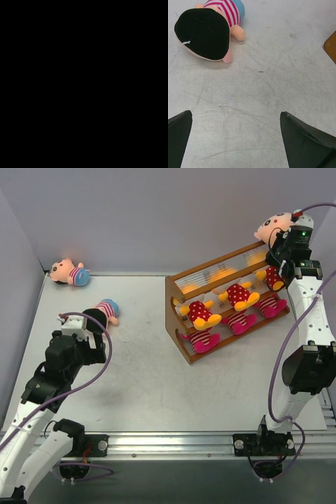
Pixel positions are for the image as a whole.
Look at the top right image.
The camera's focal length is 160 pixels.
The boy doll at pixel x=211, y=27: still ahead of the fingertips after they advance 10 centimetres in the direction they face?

yes

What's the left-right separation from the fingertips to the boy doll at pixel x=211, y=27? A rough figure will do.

5 centimetres to the left

